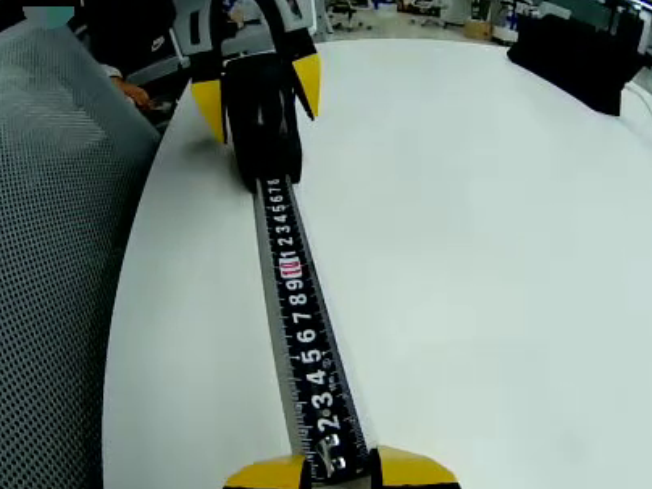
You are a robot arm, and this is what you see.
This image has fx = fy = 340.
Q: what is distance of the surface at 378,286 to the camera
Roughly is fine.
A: 18 centimeters
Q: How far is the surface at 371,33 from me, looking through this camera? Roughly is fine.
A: 346 centimeters
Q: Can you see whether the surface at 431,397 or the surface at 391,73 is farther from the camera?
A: the surface at 391,73
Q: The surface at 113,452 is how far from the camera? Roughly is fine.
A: 12 centimeters
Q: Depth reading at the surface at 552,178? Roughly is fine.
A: 24 centimeters
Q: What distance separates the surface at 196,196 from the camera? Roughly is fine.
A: 24 centimeters
